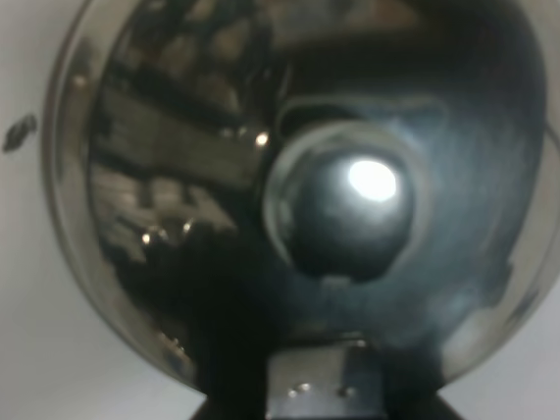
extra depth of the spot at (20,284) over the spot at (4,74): 32 mm
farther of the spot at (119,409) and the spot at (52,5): The spot at (119,409)
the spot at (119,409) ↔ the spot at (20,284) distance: 94 mm
